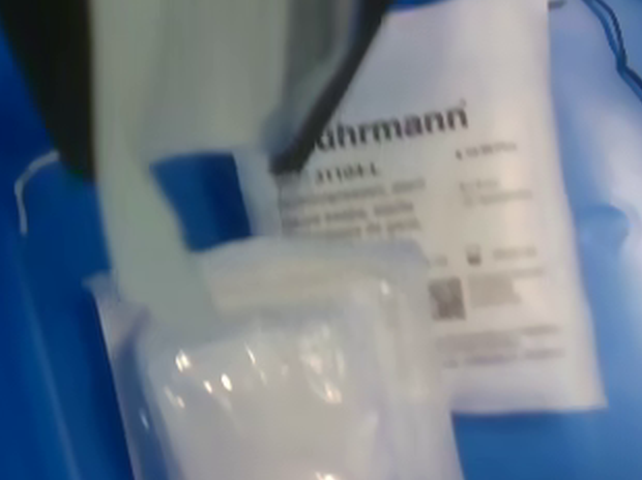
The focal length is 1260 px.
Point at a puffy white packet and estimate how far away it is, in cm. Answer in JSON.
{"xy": [284, 454], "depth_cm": 24.3}
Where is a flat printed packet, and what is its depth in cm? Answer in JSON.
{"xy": [481, 205], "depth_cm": 26.0}
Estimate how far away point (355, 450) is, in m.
0.242
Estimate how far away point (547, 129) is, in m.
0.266
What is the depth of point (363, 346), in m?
0.249
